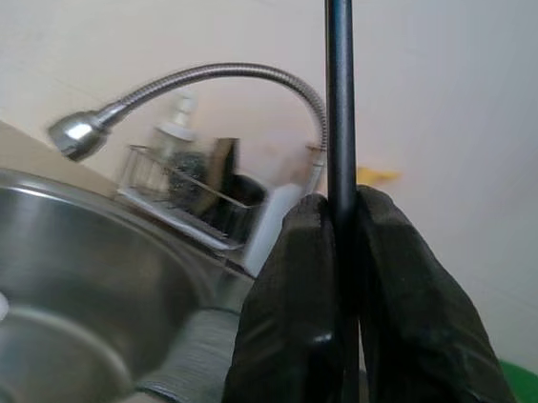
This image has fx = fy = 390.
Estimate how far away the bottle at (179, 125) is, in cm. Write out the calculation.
Real size ~ 9.9 cm
Opposite edges: (159, 159), (194, 101)
Size in pixels = sqrt((194 - 159)**2 + (159 - 101)**2) = 68 px
Distance from the camera = focal length * real size / size in pixels = 390 * 9.9 / 68 = 56.8 cm
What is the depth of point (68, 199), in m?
0.516
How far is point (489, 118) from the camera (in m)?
0.487
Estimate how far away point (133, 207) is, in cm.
55.0
